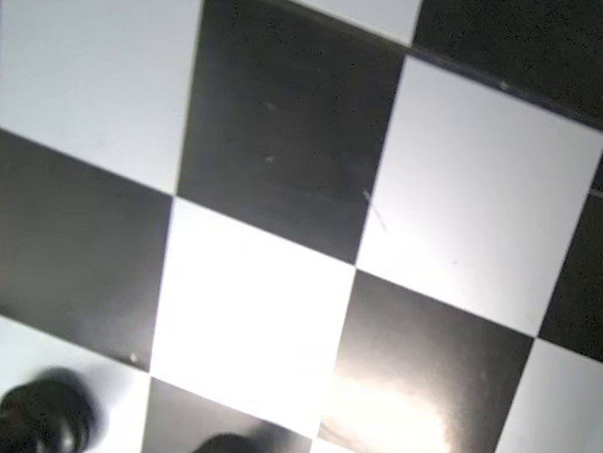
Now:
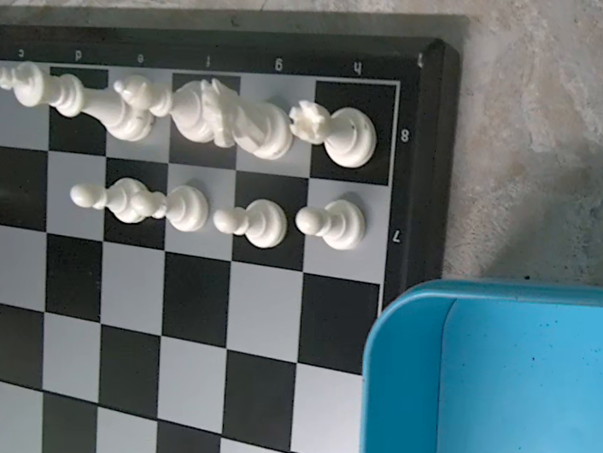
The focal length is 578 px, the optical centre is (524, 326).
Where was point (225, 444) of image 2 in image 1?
[418, 75]
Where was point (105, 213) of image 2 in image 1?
out of view
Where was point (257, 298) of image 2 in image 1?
out of view
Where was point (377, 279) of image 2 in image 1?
out of view
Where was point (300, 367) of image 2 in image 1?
out of view
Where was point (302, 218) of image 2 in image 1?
out of view
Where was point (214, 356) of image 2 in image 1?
out of view
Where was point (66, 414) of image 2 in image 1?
out of view
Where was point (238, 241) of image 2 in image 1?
out of view
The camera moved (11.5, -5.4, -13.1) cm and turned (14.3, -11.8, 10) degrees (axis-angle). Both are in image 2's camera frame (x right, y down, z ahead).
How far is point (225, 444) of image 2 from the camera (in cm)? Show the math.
Same point in image 1: (418, 75)
Lens distortion: small, but non-square pixels can throw off triangulation
Depth by eye: about 22.4 cm
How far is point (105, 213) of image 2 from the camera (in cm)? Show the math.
Same point in image 1: out of view, so can't triangulate
Depth by eye: about 23.2 cm
